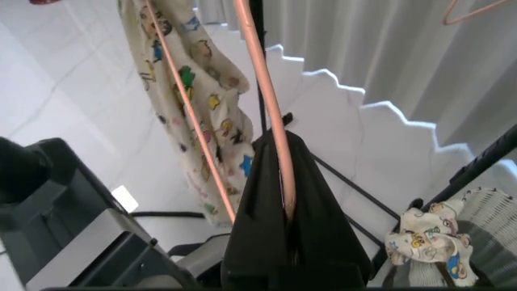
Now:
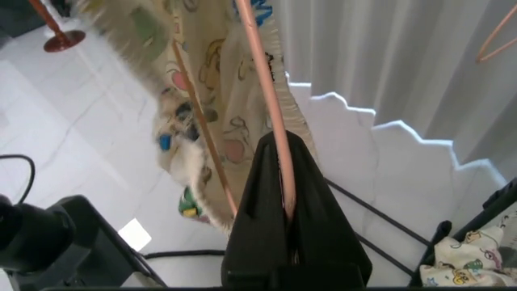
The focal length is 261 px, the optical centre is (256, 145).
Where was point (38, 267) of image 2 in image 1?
[14, 198]
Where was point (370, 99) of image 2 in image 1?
[361, 79]
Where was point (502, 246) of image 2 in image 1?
[463, 219]
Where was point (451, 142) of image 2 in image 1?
[434, 125]
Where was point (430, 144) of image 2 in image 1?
[414, 126]
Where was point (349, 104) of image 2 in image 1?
[340, 82]
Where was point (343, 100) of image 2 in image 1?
[335, 78]
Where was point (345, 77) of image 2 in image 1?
[338, 55]
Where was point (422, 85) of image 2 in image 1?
[412, 66]
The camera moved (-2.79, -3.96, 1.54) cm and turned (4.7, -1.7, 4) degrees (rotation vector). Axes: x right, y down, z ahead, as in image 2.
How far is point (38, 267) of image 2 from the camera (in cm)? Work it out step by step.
Same point in image 1: (14, 198)
Lens distortion: small
Corrected for the turn = (14, 198) rotated by (-4.7, 1.7, -4) degrees = (28, 236)
Disparity in y = 236 - 267 = -31 px
Pixels from centre = 236 - 145 = 91 px
Depth = (focal length × move down - pixels from centre × move ahead) / disparity = (261 × (-3.96) - 91 × 1.54) / (-31) = (-1033.56 - 140.14) / (-31) = -1173.7 / (-31) = 37.9 cm
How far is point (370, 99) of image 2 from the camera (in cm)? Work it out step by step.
Same point in image 1: (361, 79)
Lens distortion: small
Corrected for the turn = (361, 79) rotated by (-4.7, 1.7, -4) degrees = (364, 93)
Disparity in x = 364 - 370 = -6 px, too small to triangulate
Estimated depth ≈ 140.0 cm
